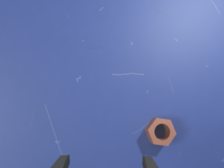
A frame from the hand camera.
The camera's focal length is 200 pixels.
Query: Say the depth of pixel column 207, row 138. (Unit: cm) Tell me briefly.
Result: 26.4 cm or so.
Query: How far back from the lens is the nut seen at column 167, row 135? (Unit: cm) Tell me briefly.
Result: It's 25.1 cm away.
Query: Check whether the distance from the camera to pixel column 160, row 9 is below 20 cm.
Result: no
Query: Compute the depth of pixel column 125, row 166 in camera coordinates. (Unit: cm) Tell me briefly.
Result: 25.0 cm, roughly.
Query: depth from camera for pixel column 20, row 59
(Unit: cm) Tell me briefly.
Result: Its depth is about 25.8 cm.
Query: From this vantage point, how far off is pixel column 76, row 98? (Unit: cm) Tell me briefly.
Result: I'd estimate 25.7 cm.
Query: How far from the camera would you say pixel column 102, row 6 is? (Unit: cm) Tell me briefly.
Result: About 27.9 cm from the camera.
